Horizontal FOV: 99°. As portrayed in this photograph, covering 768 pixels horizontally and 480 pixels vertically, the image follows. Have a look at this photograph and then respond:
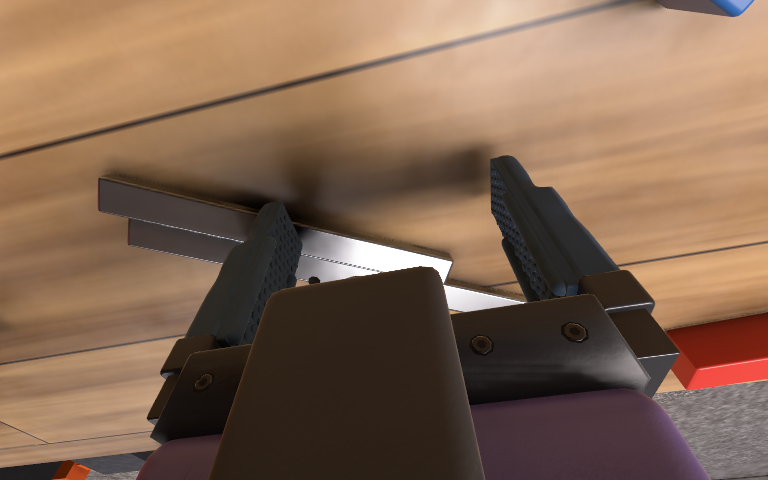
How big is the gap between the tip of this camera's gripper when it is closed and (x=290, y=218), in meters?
0.053

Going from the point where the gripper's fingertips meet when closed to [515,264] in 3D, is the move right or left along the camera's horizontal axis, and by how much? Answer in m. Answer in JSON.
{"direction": "right", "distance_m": 0.047}

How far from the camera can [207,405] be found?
69 millimetres

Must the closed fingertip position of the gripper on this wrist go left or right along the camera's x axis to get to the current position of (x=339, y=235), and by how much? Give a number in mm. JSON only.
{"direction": "left", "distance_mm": 25}

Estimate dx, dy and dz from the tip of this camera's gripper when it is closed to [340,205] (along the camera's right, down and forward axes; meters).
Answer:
(-0.024, -0.002, 0.015)

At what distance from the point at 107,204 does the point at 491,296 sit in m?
0.210

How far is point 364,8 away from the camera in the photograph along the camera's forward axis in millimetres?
119

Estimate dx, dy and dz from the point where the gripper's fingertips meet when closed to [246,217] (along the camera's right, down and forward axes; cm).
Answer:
(-7.0, 0.5, 0.8)

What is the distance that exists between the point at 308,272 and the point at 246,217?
0.147ft

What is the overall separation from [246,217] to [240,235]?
0.010m

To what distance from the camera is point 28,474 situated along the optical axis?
219.0 centimetres

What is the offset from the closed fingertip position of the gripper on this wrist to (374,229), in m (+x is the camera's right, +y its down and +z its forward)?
(-0.007, 0.011, 0.025)

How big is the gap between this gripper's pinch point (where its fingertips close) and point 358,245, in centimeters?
3.2

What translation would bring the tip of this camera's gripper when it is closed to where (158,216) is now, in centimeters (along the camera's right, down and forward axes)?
(-11.1, 0.5, 0.3)

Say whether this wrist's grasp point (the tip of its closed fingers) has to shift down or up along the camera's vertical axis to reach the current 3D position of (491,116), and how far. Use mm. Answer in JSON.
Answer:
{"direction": "up", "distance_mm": 37}

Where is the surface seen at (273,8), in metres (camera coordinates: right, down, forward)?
(-0.040, -0.083, 0.119)

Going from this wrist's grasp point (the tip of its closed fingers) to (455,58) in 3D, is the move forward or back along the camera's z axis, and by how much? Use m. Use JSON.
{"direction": "back", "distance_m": 0.027}

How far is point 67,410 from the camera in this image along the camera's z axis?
1.013 feet

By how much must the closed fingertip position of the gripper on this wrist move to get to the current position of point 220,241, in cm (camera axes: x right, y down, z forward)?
(-8.8, 1.7, 1.7)

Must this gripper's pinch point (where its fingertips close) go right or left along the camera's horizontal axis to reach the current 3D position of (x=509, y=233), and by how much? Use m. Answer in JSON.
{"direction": "right", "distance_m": 0.047}
